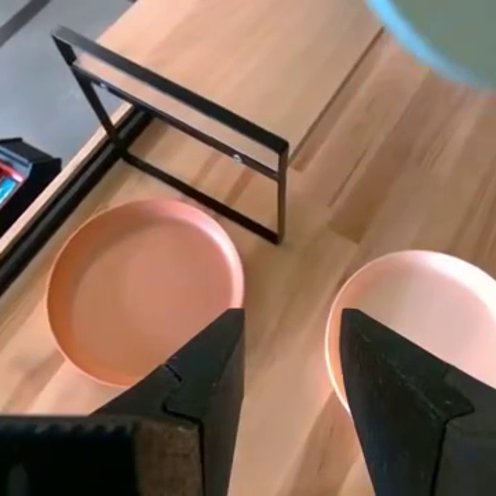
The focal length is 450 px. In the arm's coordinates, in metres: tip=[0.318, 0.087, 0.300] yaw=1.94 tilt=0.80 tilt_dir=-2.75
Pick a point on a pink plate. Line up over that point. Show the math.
Pink plate: at (146, 277)
Going straight down, the gripper lands at: (279, 427)
Gap right in the image ≈ -0.130 m
Gap up in the image ≈ 0.138 m
Image right, in the arm's axes = (cos(yaw), sin(yaw)) = (cos(1.94), sin(1.94)) = (-0.361, 0.933)
Image up, in the arm's axes = (-sin(yaw), cos(yaw)) = (-0.933, -0.361)
Move = gap right · image right + gap up · image up = -0.130 · (-0.361, 0.933) + 0.138 · (-0.933, -0.361) = (-0.082, -0.171) m
Target = tip + move = (0.318, 0.087) + (-0.082, -0.171) = (0.236, -0.084) m
Distance to move = √((-0.082)² + (-0.171)²) = 0.190 m
Lined up before the move (within 0.02 m)? 0.190 ≥ 0.02, so no
